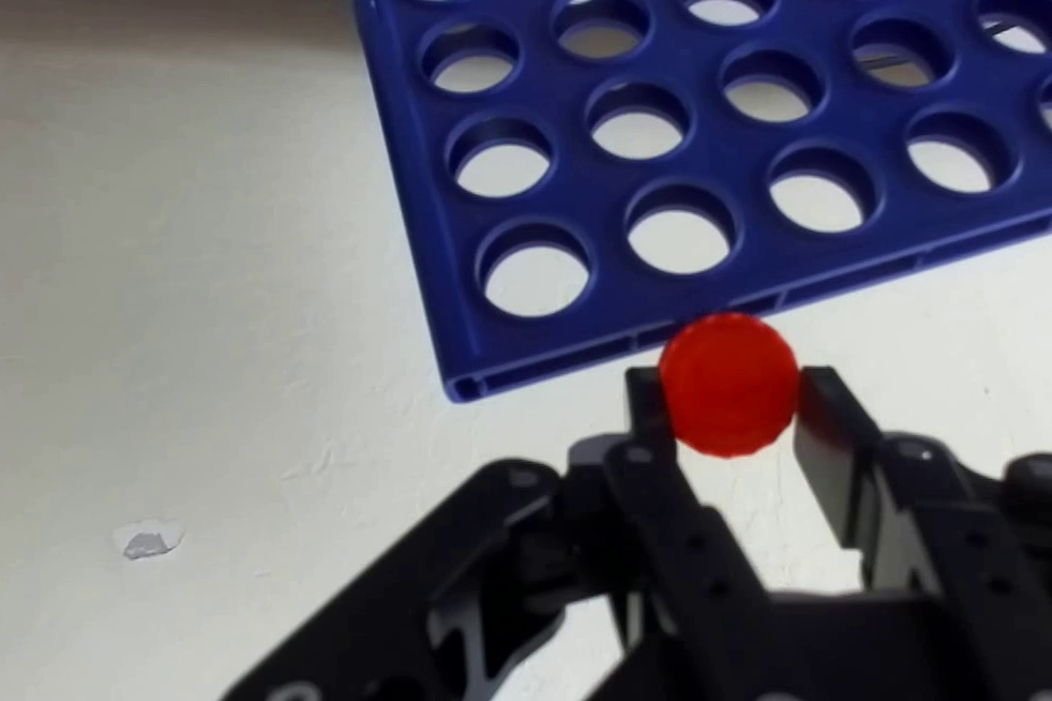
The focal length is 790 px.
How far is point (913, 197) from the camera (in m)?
0.18
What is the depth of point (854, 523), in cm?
13.8
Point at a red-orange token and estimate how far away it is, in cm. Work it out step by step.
Position in the image: (730, 367)
Edges: (715, 315), (748, 454)
Size in pixels = sqrt((748 - 715)**2 + (454 - 315)**2) = 143 px
Real size ~ 2.9 cm
Distance from the camera = focal length * real size / size in pixels = 790 * 2.9 / 143 = 16.0 cm
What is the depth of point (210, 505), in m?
0.28
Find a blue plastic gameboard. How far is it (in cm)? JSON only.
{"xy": [862, 16], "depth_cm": 20.2}
